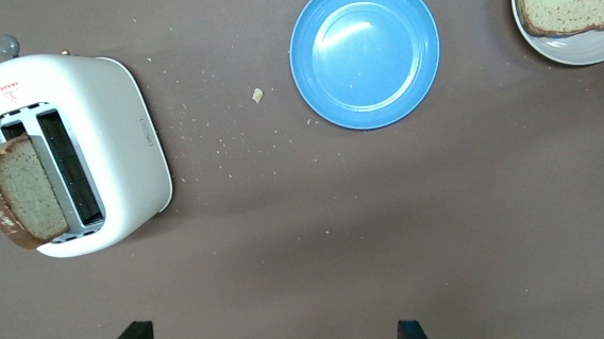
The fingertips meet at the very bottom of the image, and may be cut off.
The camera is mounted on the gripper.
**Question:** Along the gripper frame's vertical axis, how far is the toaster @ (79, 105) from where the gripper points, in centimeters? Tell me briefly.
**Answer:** It's 11.0 cm up in the gripper's frame.

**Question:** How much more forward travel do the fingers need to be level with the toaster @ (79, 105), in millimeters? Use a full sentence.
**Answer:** In the pointing direction, the distance still to close between the jaws and the toaster @ (79, 105) is 276 mm.

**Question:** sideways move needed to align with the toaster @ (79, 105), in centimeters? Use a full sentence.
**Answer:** Taken left-right from the claw, the toaster @ (79, 105) is located 22.6 cm to the left.

